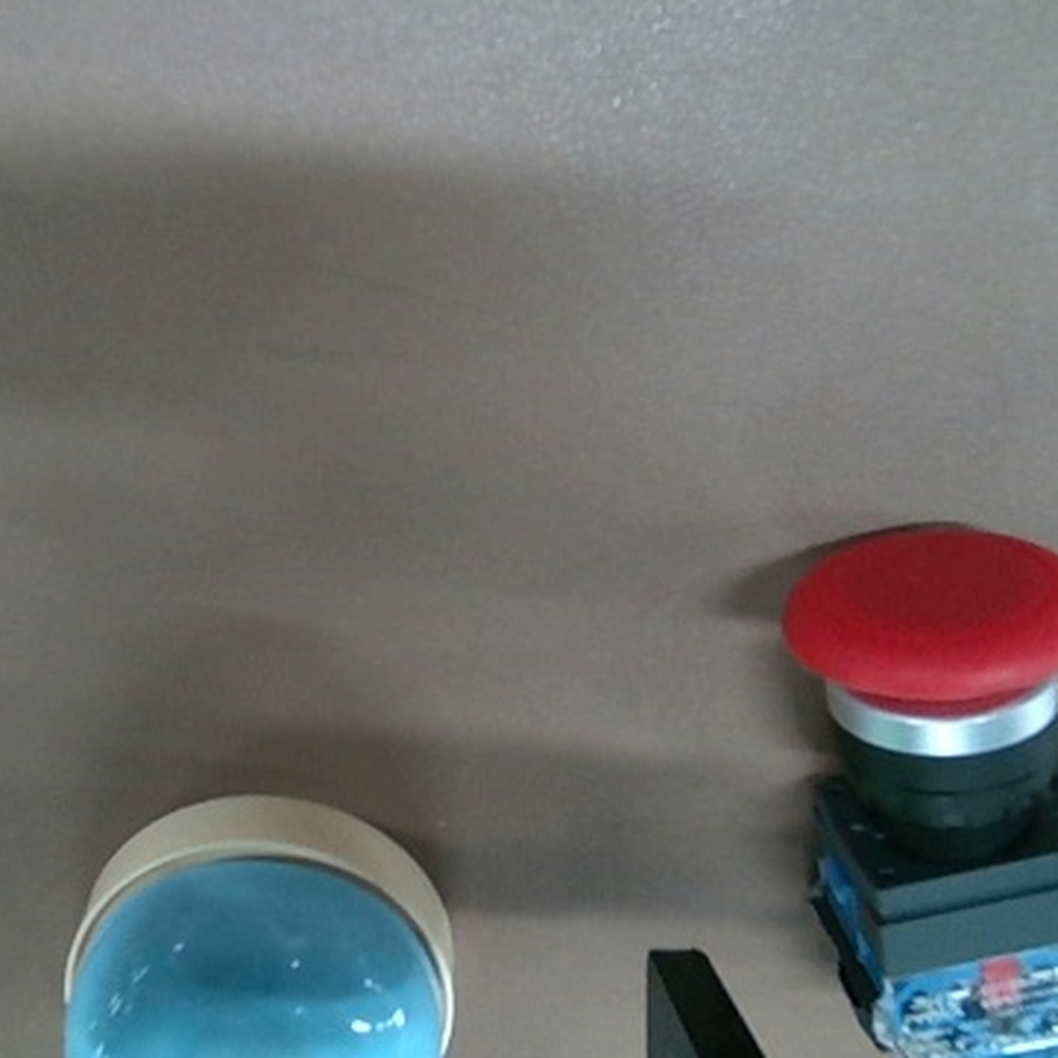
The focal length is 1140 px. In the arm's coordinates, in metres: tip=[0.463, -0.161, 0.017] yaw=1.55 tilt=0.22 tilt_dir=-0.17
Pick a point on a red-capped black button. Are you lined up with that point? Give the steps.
Red-capped black button: at (924, 613)
Where the gripper would land: (312, 974)
Offset right in the picture ≈ 0.079 m
Offset up in the picture ≈ 0.056 m
Picture right, in the arm's axes = (cos(yaw), sin(yaw)) = (cos(1.55), sin(1.55)) = (0.021, 1.000)
Picture up, in the arm's axes = (-sin(yaw), cos(yaw)) = (-1.000, 0.021)
Move = offset right × picture right + offset up × picture up = 0.079 × (0.021, 1.000) + 0.056 × (-1.000, 0.021) = (-0.054, 0.080) m
New position = tip + move = (0.463, -0.161) + (-0.054, 0.080) = (0.409, -0.081) m
Distance to move = √((-0.054)² + 0.080²) = 0.097 m
Lined up (within 0.02 m)? 0.097 ≥ 0.02, so no
